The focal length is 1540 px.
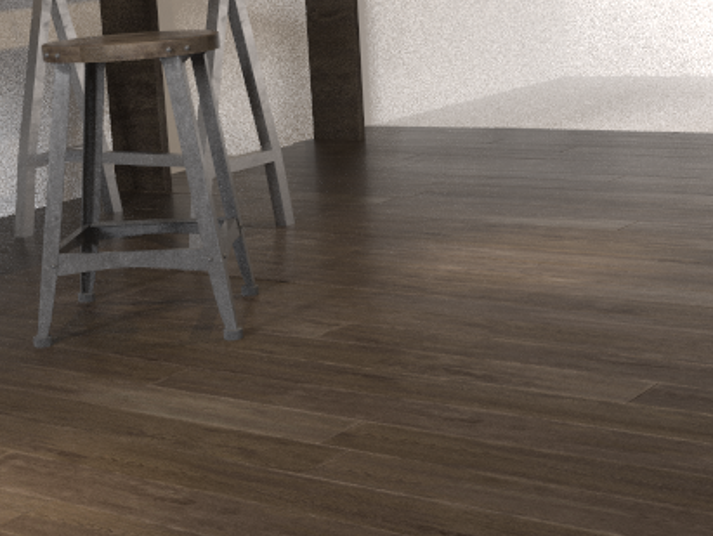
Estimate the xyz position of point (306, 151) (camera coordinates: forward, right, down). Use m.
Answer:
(4.84, -0.16, -0.37)

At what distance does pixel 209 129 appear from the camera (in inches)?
113

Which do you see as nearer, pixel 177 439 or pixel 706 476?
pixel 706 476

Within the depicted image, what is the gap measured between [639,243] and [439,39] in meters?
2.67

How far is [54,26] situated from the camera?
376 centimetres

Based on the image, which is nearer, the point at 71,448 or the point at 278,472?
the point at 278,472

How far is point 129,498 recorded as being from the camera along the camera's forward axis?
1.92 m

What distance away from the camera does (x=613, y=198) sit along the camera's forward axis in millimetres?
3731

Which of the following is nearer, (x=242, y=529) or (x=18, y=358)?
(x=242, y=529)

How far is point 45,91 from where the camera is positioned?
13.4ft

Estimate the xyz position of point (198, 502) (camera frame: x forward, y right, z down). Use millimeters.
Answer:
(1896, -195, 289)

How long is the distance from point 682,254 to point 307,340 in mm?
894

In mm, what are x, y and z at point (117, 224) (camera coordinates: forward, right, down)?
(2924, -460, -83)

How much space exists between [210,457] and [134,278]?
1.16 m

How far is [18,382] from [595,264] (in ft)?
3.92

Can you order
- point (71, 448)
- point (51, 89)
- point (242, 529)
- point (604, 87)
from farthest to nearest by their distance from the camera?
point (604, 87)
point (51, 89)
point (71, 448)
point (242, 529)

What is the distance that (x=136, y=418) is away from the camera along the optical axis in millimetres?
2243

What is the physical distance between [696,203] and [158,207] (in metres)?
1.36

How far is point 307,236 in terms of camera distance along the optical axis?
3.50 meters

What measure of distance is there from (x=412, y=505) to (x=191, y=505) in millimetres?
270

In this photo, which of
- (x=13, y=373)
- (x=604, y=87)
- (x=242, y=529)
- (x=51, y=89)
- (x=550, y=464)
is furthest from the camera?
(x=604, y=87)

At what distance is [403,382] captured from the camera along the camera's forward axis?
2350mm

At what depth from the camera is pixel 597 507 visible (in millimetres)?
1821
